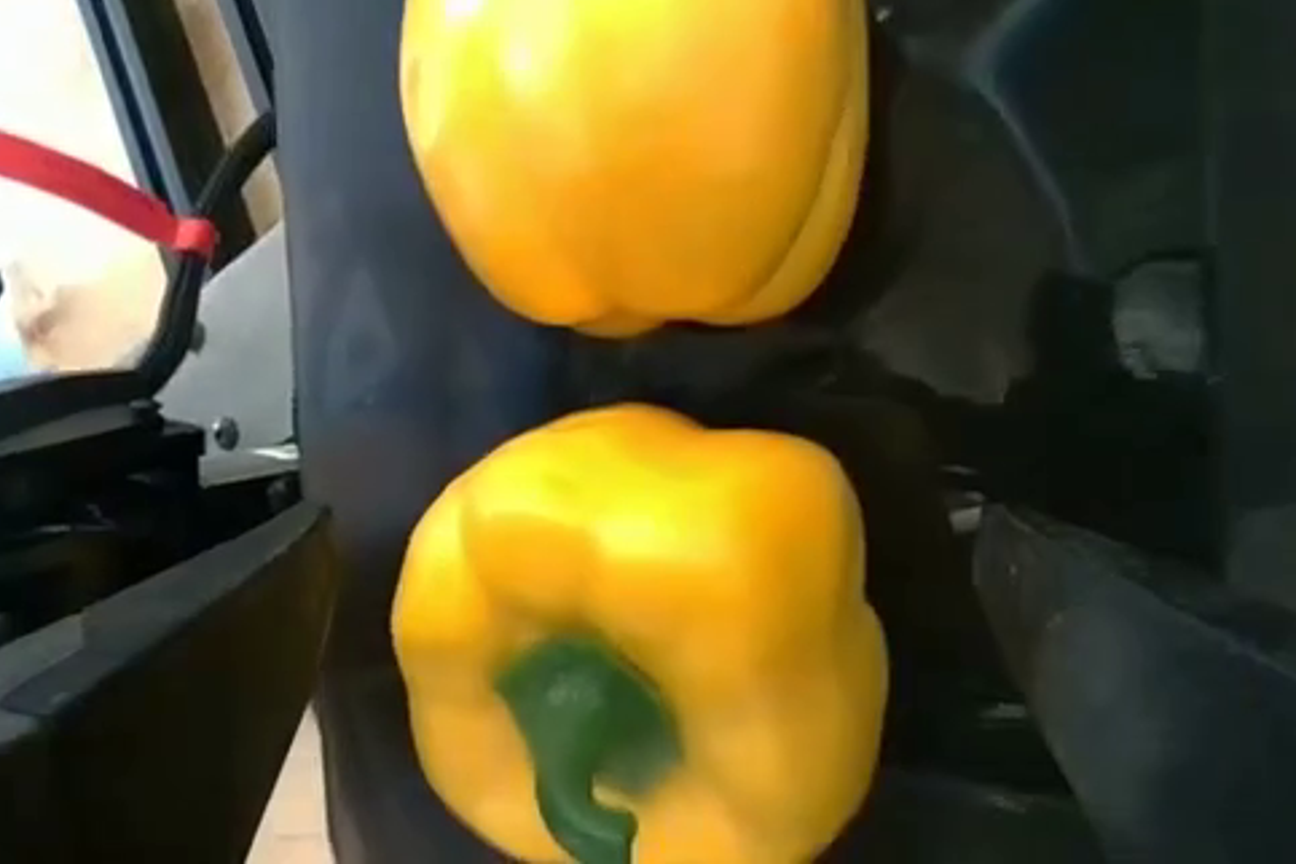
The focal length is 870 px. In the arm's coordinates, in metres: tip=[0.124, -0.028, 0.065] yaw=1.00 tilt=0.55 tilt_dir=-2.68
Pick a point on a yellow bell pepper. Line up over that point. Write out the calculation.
Yellow bell pepper: pixel (642, 637)
Where the gripper would land: (662, 541)
Offset right in the image ≈ -0.002 m
Offset up in the image ≈ -0.012 m
Image right, in the arm's axes = (cos(yaw), sin(yaw)) = (cos(1.00), sin(1.00)) = (0.540, 0.841)
Image up, in the arm's axes = (-sin(yaw), cos(yaw)) = (-0.841, 0.540)
Move = offset right × image right + offset up × image up = -0.002 × (0.540, 0.841) + (-0.012) × (-0.841, 0.540) = (0.009, -0.008) m
Target = tip + move = (0.124, -0.028) + (0.009, -0.008) = (0.133, -0.036) m
Length of the move = √(0.009² + (-0.008)²) = 0.012 m
Lined up already (within 0.02 m)? 0.012 < 0.02, so yes
